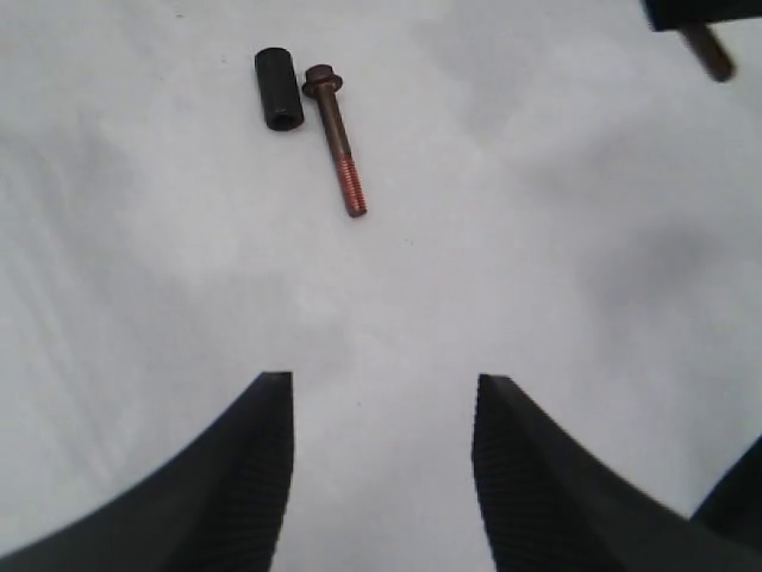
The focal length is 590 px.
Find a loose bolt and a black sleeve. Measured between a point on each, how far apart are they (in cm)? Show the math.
Loose bolt: pixel (336, 142), depth ≈ 28.7 cm
Black sleeve: pixel (280, 87), depth ≈ 27.5 cm
Difference in the image plane ≈ 3.4 cm
Depth difference = 28.7 − 27.5 = 1.2 cm
Straight-line distance = √(difference in the image plane² + depth difference²) = √(3.4² + 1.2²) = 3.6 cm
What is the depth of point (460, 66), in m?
0.36
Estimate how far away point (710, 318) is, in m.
0.39
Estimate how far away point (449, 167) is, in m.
0.33
